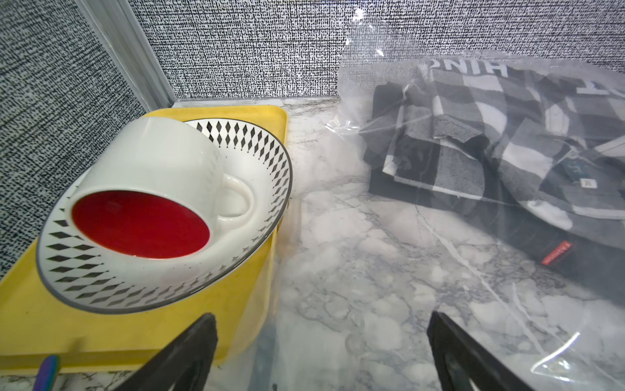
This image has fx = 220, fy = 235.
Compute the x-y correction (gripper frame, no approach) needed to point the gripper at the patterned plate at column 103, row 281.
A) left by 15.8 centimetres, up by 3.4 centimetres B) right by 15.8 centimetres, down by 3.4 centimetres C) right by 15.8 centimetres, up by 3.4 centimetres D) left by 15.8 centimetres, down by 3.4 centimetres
D
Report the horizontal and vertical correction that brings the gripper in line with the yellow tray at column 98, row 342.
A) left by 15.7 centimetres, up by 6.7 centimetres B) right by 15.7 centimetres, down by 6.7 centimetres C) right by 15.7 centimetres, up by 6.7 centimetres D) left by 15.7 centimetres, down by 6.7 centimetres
D
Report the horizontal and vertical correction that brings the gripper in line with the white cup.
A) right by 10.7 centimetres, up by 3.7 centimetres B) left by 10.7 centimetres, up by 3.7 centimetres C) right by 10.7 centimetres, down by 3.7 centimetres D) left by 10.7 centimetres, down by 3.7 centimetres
B
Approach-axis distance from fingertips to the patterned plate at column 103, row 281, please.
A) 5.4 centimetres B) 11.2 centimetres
A
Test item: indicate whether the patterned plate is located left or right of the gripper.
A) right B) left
B
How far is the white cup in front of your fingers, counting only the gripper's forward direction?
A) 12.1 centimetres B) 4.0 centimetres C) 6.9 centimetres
C
